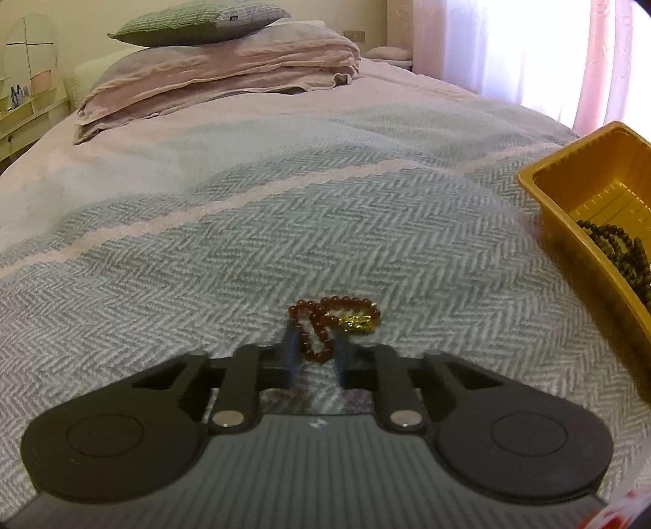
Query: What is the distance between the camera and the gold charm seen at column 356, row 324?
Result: I'd say 16.2 centimeters.
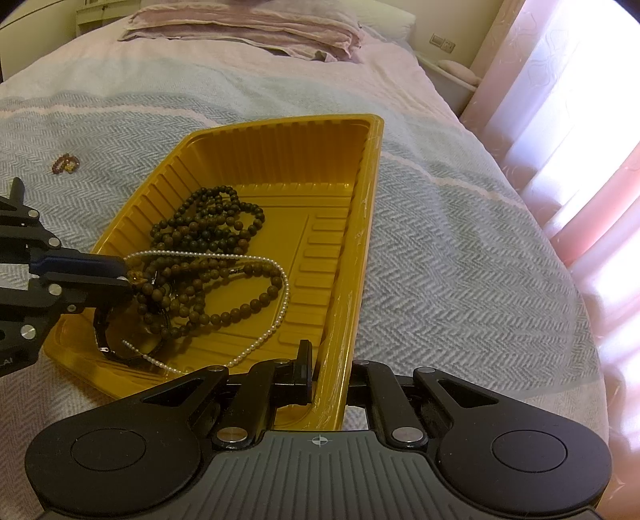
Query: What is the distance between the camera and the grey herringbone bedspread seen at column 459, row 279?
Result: I'd say 29.0 centimeters.
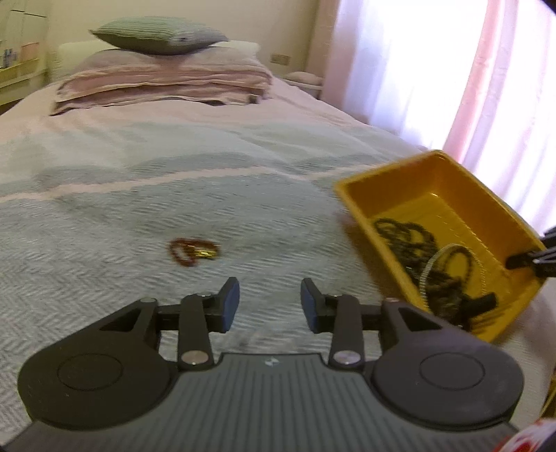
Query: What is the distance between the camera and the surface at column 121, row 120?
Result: I'd say 50.8 centimeters.
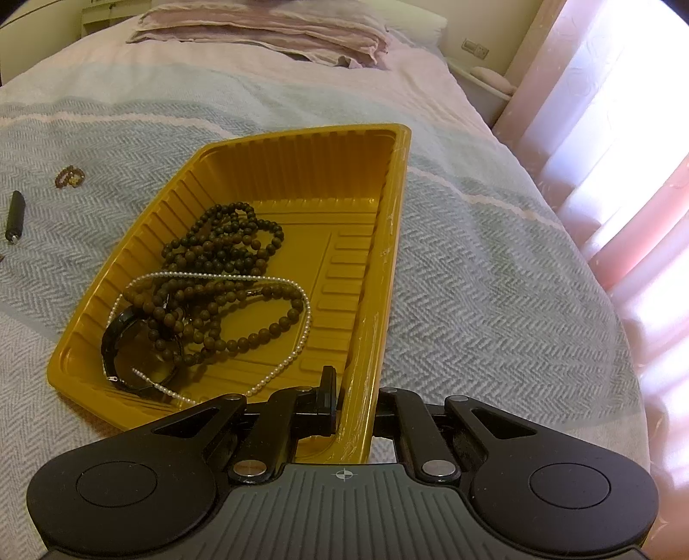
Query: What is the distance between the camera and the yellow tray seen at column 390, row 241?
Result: I'd say 14.8 centimeters.
